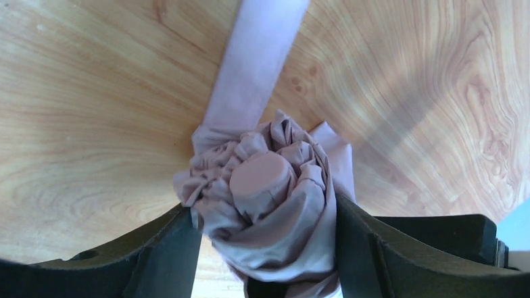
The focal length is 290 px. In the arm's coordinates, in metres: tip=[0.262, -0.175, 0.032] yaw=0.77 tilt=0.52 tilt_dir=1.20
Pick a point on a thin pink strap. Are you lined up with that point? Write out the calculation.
Thin pink strap: at (266, 28)
Spot straight below the gripper: (267, 199)
Gap right in the image ≈ 0.011 m
Gap up in the image ≈ 0.074 m
Image right, in the arm's axes = (cos(yaw), sin(yaw)) = (cos(0.77), sin(0.77)) = (0.718, 0.696)
Image up, in the arm's axes = (-sin(yaw), cos(yaw)) = (-0.696, 0.718)
Move = gap right × image right + gap up × image up = 0.011 × (0.718, 0.696) + 0.074 × (-0.696, 0.718) = (-0.044, 0.061) m
Goal = tip + move = (0.262, -0.175) + (-0.044, 0.061) = (0.218, -0.114) m
Distance to move = √((-0.044)² + 0.061²) = 0.075 m
Lined up (within 0.02 m)? 0.075 ≥ 0.02, so no
